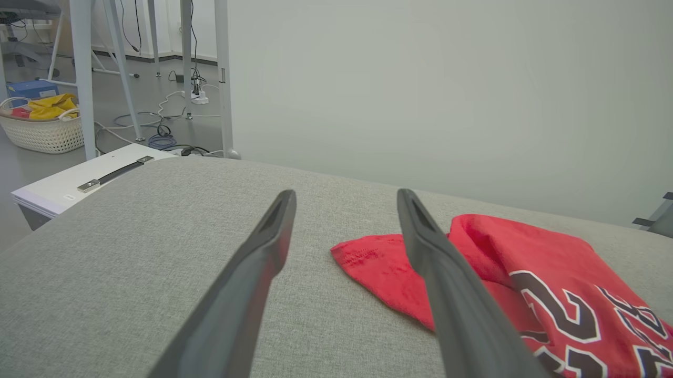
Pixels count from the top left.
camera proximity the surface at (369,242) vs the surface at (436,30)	surface at (369,242)
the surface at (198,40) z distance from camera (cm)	232
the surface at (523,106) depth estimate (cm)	56
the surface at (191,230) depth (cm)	28
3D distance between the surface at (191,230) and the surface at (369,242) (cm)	20
